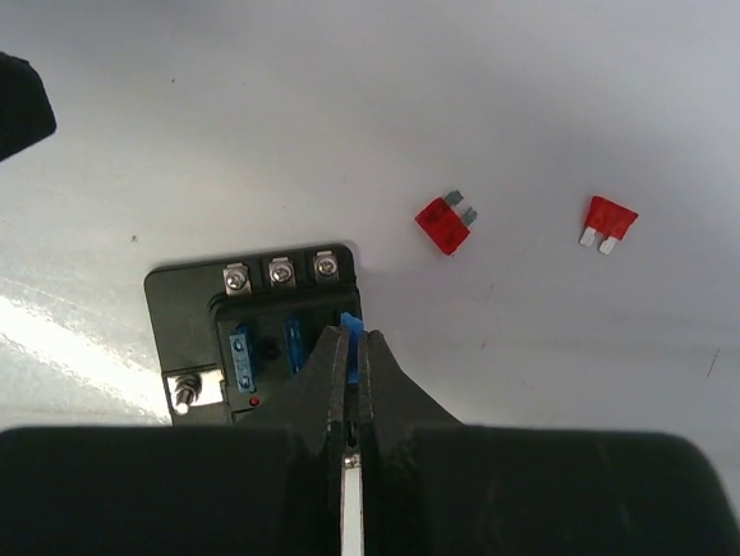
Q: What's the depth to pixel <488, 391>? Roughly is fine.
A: 20 cm.
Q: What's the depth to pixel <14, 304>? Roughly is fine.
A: 16 cm.
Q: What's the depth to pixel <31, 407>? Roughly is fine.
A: 17 cm.
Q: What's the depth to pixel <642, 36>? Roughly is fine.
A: 19 cm.
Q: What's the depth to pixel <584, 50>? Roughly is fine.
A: 18 cm.
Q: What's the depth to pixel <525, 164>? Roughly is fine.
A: 19 cm.
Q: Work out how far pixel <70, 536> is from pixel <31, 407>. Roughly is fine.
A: 17 cm.
